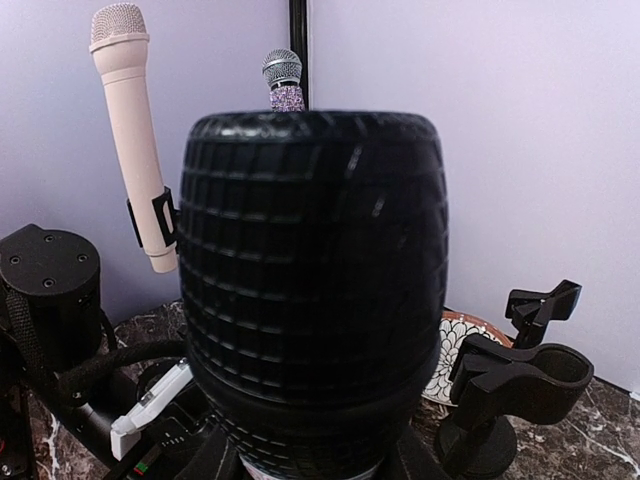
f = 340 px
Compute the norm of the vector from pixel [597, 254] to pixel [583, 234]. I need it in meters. 0.039
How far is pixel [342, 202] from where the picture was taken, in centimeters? 4.3
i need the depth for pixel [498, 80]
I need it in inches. 17.2
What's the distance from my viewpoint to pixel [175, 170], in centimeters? 63.4
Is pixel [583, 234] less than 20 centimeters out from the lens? no
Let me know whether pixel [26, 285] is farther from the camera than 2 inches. yes
